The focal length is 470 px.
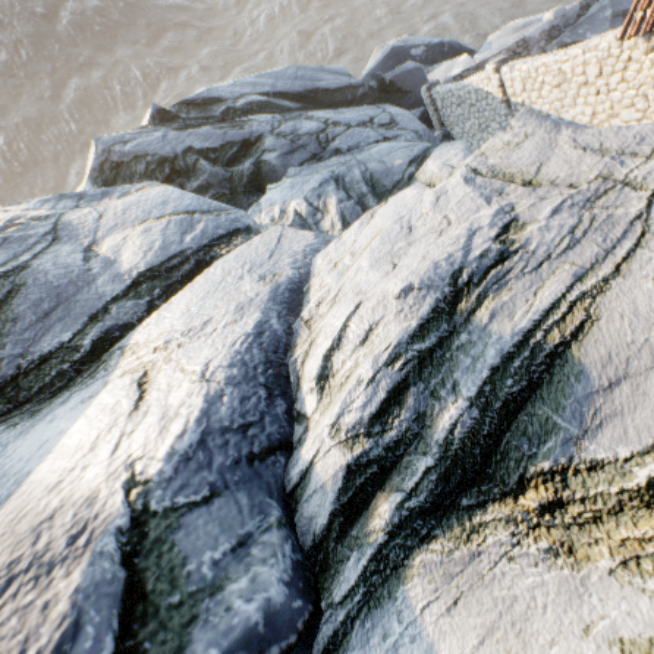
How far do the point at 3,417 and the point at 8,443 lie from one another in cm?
108

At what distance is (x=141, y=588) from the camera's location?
9.81ft

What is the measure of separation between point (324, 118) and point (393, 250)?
15.0 meters

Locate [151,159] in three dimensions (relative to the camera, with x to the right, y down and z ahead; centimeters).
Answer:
(-586, -569, 1685)

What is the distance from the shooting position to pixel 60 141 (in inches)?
2960

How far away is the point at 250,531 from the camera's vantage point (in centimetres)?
333

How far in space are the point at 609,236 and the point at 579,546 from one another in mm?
2191

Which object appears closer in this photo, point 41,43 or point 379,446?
point 379,446

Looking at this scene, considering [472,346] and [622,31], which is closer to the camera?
[472,346]

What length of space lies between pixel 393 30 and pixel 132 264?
214ft

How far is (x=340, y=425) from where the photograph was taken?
3.51 meters

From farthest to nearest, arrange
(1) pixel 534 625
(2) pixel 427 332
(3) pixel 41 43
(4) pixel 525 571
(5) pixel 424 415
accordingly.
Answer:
(3) pixel 41 43
(2) pixel 427 332
(5) pixel 424 415
(4) pixel 525 571
(1) pixel 534 625

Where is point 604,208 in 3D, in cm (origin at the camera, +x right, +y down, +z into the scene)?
(216, -91, 346)

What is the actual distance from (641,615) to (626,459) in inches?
31.3

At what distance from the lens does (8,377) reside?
705 centimetres

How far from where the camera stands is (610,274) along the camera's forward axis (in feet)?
10.2

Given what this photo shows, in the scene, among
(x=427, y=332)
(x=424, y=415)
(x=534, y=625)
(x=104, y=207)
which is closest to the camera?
(x=534, y=625)

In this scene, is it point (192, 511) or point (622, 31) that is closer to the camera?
point (192, 511)

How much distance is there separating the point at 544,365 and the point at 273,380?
2485mm

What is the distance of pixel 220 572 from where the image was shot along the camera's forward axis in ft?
10.1

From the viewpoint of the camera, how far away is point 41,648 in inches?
107

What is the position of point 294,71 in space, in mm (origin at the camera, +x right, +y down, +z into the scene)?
(-1362, -11547, 21841)

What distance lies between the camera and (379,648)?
8.84ft
